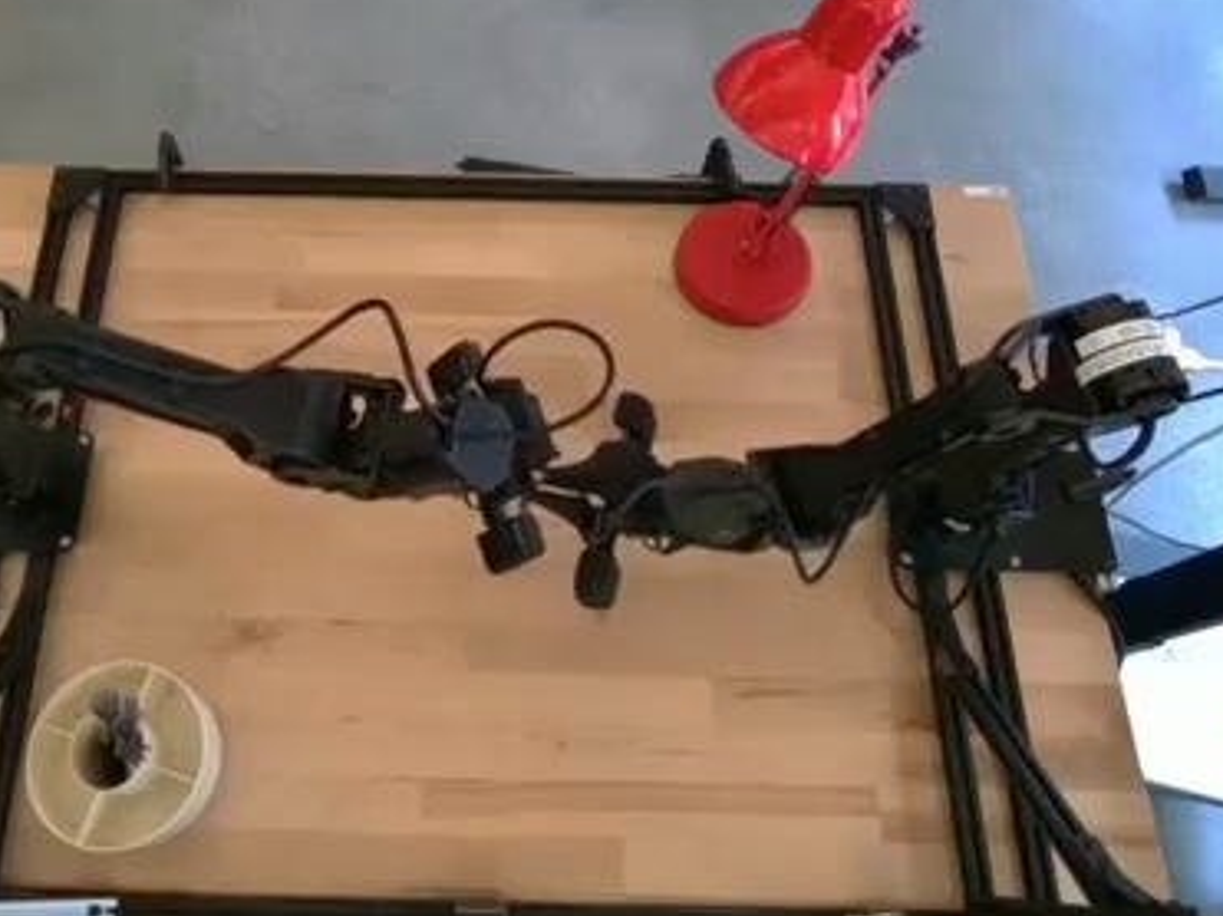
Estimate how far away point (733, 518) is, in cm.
78.2
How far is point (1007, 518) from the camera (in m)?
0.911
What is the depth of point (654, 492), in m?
0.870
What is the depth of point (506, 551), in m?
0.792
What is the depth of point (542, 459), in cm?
86.5
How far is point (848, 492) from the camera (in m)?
0.802
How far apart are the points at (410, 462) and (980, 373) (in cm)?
38.9
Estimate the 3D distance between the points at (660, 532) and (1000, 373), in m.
0.298
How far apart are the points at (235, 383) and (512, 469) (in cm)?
23.4
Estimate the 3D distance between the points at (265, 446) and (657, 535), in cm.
36.3
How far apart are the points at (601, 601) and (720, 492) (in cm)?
15.6
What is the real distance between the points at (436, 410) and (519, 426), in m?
0.098
